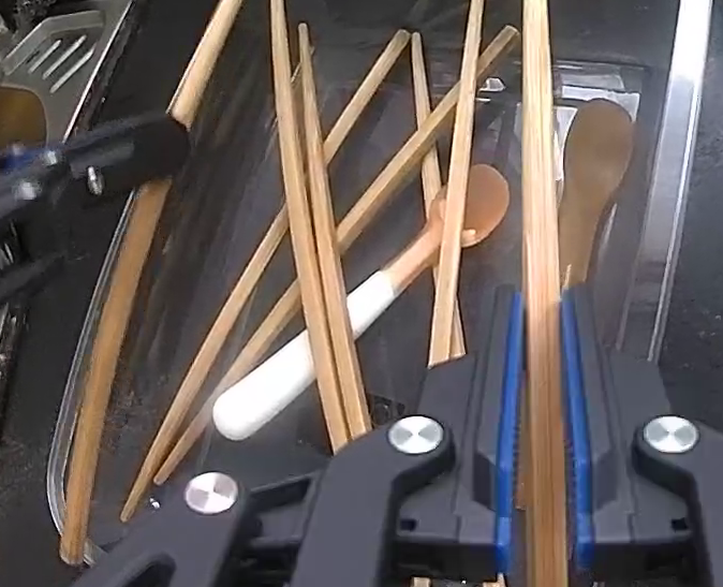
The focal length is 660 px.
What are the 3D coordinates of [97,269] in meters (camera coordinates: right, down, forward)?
(-0.141, -0.006, 0.330)

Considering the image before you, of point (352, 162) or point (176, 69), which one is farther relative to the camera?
point (176, 69)

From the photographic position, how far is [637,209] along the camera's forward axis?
0.681ft

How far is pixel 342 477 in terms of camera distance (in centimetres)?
7.9

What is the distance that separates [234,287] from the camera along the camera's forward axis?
0.28m

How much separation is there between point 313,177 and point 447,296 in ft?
0.24

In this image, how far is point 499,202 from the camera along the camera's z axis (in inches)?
8.61

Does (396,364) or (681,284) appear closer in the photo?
(681,284)

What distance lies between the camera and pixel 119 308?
18.3 cm

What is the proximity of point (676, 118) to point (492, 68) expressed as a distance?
0.09 metres

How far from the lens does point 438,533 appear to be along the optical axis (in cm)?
7.2

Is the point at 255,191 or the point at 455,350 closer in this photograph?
the point at 455,350

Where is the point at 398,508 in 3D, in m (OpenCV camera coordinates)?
(0.003, 0.026, 0.076)

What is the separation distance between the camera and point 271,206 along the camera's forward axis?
11.01 inches

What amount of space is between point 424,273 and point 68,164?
0.432 ft

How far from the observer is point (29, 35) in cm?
43.4

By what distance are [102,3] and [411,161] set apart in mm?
287
